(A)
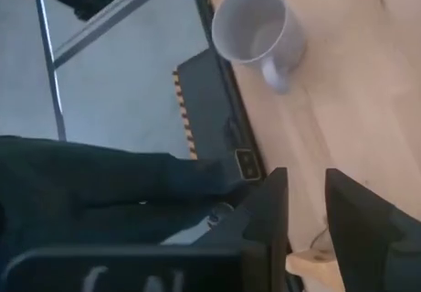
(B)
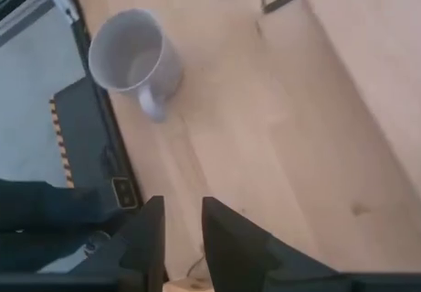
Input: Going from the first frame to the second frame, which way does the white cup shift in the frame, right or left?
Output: left
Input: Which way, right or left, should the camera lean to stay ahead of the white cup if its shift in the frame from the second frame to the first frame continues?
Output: right
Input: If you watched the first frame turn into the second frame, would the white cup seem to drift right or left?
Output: left
